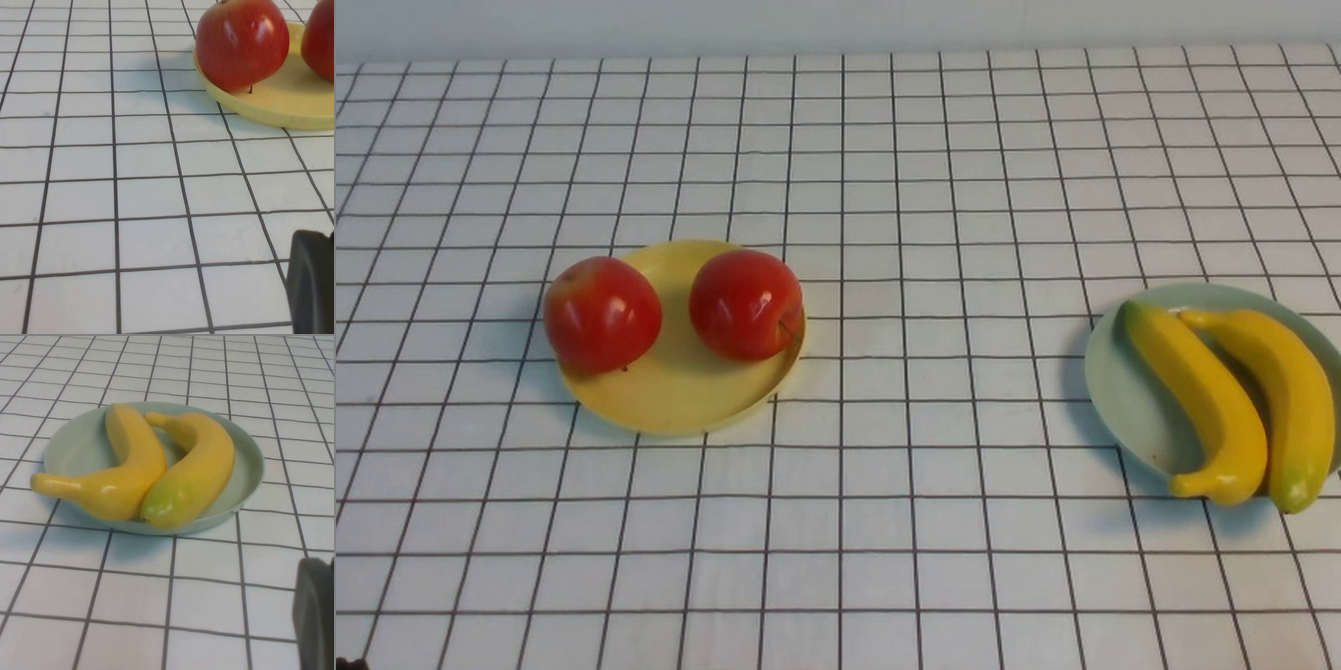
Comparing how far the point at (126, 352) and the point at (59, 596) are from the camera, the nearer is the point at (59, 596).
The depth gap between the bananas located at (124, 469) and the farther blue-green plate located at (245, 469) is 8 centimeters.
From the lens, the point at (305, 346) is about 69 centimeters away.
